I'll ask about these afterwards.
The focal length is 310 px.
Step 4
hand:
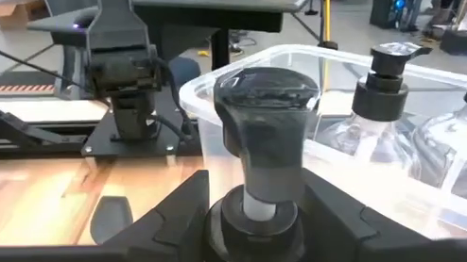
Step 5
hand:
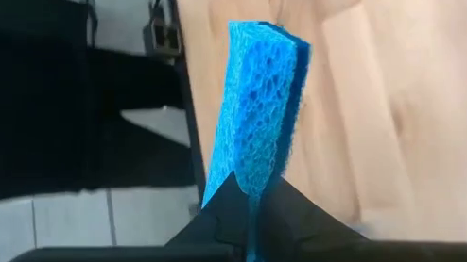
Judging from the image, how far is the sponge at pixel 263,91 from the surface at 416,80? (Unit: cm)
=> 23.2
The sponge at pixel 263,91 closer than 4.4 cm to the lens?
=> No
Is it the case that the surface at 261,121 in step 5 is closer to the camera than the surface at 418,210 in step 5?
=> Yes
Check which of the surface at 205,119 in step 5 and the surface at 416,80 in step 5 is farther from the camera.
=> surface at 205,119 in step 5
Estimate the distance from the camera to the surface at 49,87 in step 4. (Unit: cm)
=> 260.6
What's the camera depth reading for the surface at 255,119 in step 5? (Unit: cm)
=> 8.6
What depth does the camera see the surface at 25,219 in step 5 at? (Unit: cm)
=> 316.7
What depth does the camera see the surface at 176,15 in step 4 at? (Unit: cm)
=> 69.8
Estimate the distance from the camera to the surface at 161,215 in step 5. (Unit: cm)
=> 176.8
